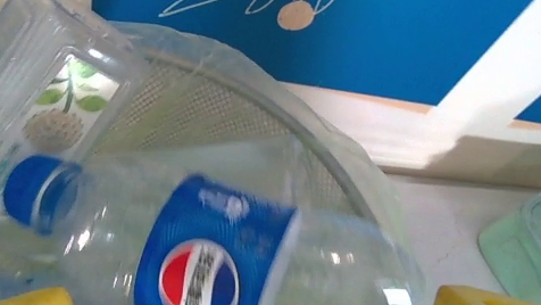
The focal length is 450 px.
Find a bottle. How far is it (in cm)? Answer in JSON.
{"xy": [246, 281], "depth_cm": 14.0}
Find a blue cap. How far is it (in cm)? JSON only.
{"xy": [48, 175], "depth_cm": 17.9}
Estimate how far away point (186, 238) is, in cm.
14.6
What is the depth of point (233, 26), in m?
0.434
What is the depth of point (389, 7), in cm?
43.2
